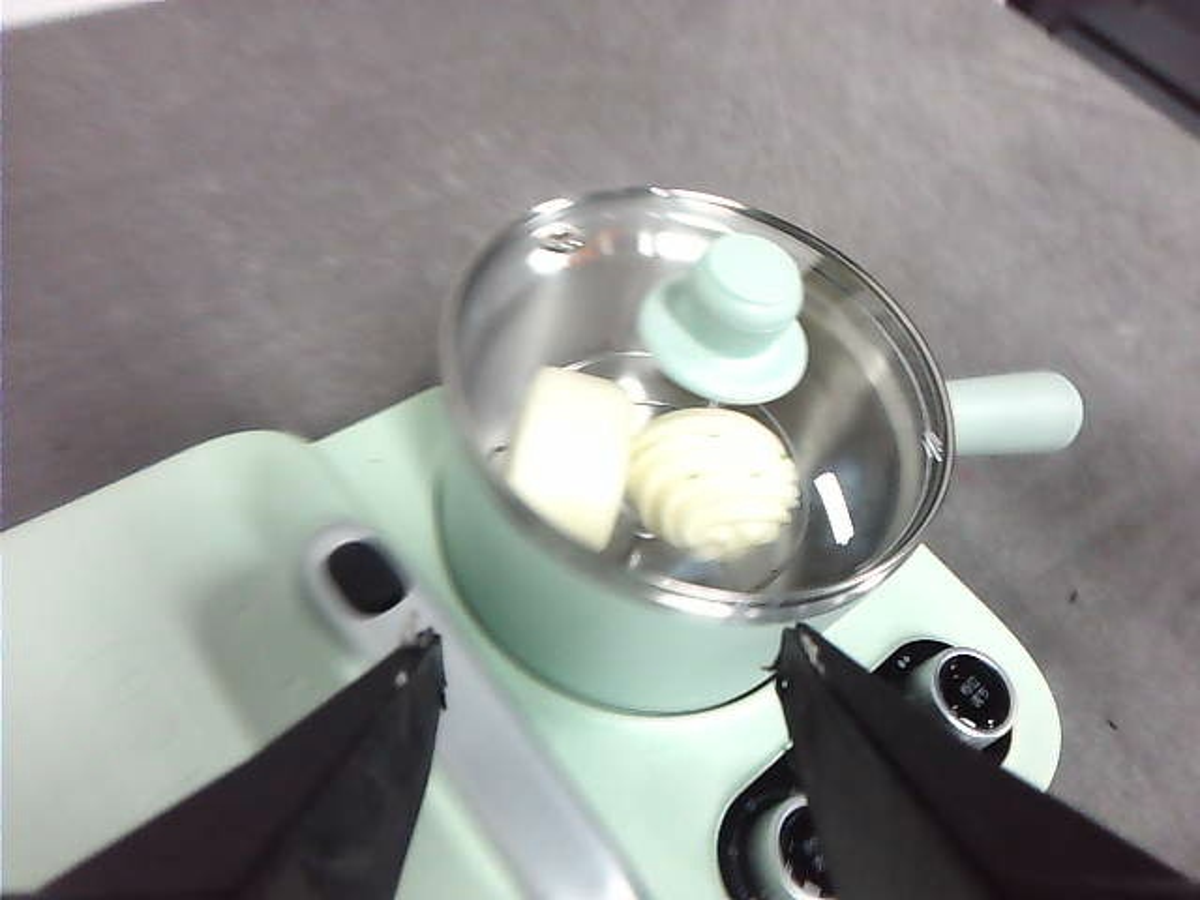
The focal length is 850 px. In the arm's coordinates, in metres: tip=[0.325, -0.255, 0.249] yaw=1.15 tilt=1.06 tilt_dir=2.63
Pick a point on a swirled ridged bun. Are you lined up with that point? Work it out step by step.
Swirled ridged bun: at (713, 480)
Where the gripper would land if lowered vertically: (555, 835)
Error right in the picture ≈ 0.046 m
Error up in the picture ≈ 0.109 m
Picture right, in the arm's axes = (cos(yaw), sin(yaw)) = (cos(1.15), sin(1.15)) = (0.408, 0.913)
Picture up, in the arm's axes = (-sin(yaw), cos(yaw)) = (-0.913, 0.408)
Move = error right * picture right + error up * picture up = 0.046 * (0.408, 0.913) + 0.109 * (-0.913, 0.408) = (-0.081, 0.086) m
New position = tip + move = (0.325, -0.255) + (-0.081, 0.086) = (0.244, -0.169) m
Length of the move = sqrt((-0.081)^2 + 0.086^2) = 0.118 m
Lined up (within 0.02 m)? 0.118 >= 0.02, so no
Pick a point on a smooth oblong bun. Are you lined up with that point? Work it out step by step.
Smooth oblong bun: at (567, 452)
Where the gripper would land if lowered vertically: (555, 835)
Error right in the picture ≈ -0.002 m
Error up in the picture ≈ 0.111 m
Picture right, in the arm's axes = (cos(yaw), sin(yaw)) = (cos(1.15), sin(1.15)) = (0.408, 0.913)
Picture up, in the arm's axes = (-sin(yaw), cos(yaw)) = (-0.913, 0.408)
Move = error right * picture right + error up * picture up = -0.002 * (0.408, 0.913) + 0.111 * (-0.913, 0.408) = (-0.102, 0.043) m
New position = tip + move = (0.325, -0.255) + (-0.102, 0.043) = (0.223, -0.212) m
Length of the move = sqrt((-0.102)^2 + 0.043^2) = 0.111 m
Lined up (within 0.02 m)? 0.111 >= 0.02, so no
